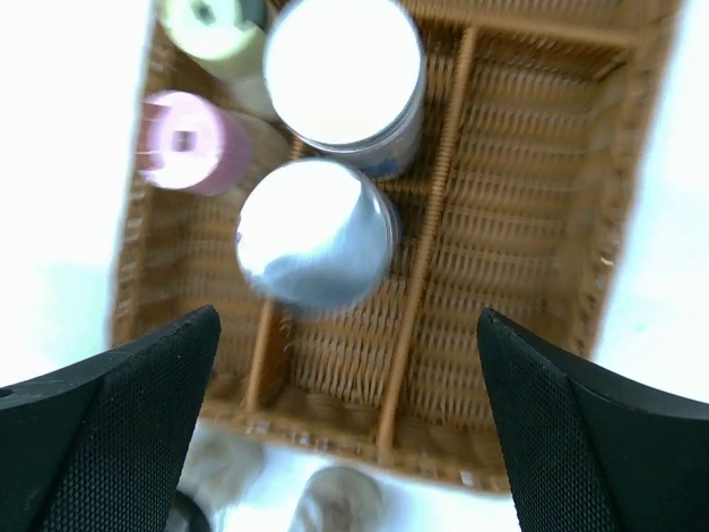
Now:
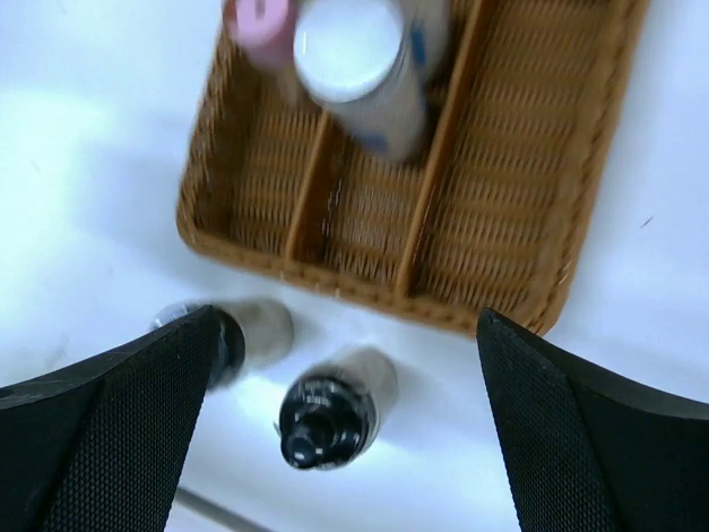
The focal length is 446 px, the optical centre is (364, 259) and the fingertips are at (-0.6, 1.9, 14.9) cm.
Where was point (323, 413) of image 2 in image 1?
out of view
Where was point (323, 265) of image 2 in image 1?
[293, 399]
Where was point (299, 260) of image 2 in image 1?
[265, 408]
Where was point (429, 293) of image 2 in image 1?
[412, 416]
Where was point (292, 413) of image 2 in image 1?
out of view
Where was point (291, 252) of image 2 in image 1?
[255, 400]
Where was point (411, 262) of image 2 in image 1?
[396, 406]
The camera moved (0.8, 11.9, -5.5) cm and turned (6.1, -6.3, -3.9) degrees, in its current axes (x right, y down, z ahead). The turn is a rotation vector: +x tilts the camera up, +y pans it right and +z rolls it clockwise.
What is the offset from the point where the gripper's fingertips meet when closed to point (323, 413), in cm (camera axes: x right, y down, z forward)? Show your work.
Same point in image 1: out of view, so can't triangulate
Depth by eye ≈ 25.5 cm
Right of the camera = (x − centre x) × depth ÷ focal length = (323 − 364) × 25.5 ÷ 446 = -2.3 cm
Down from the camera = (y − centre y) × depth ÷ focal length = (413 − 259) × 25.5 ÷ 446 = 8.8 cm
Offset = (right, down, depth) − fingertips = (-2.3, 8.8, 25.5) − (-0.6, 1.9, 14.9) = (-1.7, 6.9, 10.6) cm
Between the fingers? no
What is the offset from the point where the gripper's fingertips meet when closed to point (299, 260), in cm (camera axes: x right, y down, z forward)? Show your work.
Same point in image 1: (265, 408)
Lens distortion: small
With the camera's turn undone = (265, 408) rotated by (-6.1, 6.3, 3.9) degrees = (301, 454)
Disparity in y = 454 − 260 = 194 px
Pixels from centre = 454 − 259 = 195 px
Depth = (focal length × move down − pixels from centre × move ahead) ÷ disparity = (446 × 11.9 − 195 × (-5.5)) ÷ 194 = (5307.4 − (-1072.5)) ÷ 194 = 6379.9 ÷ 194 = 32.9 cm
Right of the camera = (x − centre x) × depth ÷ focal length = (299 − 364) × 32.9 ÷ 446 = -4.8 cm
Down from the camera = (y − centre y) × depth ÷ focal length = (260 − 259) × 32.9 ÷ 446 = 0.1 cm
Offset = (right, down, depth) − fingertips = (-4.8, 0.1, 32.9) − (-0.6, 1.9, 14.9) = (-4.2, -1.8, 18.0) cm
Between the fingers? no
